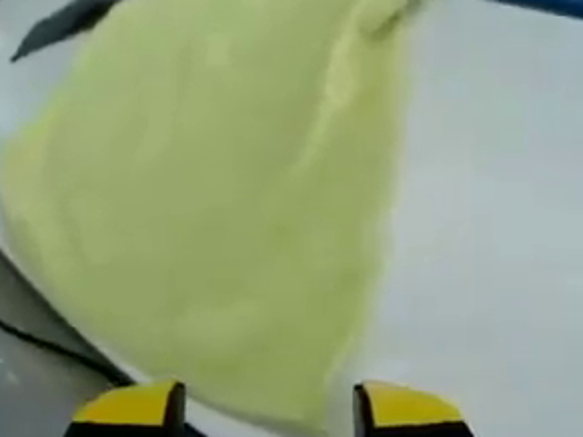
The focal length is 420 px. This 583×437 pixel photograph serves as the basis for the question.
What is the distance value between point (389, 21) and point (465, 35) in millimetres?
41

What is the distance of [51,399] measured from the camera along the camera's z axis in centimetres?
19.6

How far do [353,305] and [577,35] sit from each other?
164 millimetres

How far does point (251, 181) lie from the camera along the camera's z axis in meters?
0.193

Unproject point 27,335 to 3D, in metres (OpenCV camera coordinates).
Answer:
(-0.167, 0.077, 0.227)

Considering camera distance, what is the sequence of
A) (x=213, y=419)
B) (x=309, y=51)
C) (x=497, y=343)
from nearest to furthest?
(x=497, y=343), (x=213, y=419), (x=309, y=51)

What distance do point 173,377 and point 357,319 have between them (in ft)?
0.262

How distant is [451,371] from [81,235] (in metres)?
0.212

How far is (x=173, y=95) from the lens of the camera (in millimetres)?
256

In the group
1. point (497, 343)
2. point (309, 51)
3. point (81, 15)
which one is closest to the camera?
point (497, 343)

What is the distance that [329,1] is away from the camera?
23.4cm

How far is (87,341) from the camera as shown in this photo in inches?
8.06

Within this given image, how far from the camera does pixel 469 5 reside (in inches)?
7.53

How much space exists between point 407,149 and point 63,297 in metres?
0.199

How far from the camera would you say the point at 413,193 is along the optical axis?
15.9cm

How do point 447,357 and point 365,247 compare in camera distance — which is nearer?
point 447,357

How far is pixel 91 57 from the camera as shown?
13.95 inches

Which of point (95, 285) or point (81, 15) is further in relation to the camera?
point (81, 15)

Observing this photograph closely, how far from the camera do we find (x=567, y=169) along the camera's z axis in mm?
135

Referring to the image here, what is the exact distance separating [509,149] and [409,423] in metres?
0.112

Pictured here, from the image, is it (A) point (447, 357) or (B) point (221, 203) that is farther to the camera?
(B) point (221, 203)

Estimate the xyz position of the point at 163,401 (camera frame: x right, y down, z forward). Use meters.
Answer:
(-0.031, 0.045, 0.094)

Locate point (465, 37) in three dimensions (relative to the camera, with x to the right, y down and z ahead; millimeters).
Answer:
(86, -87, 182)
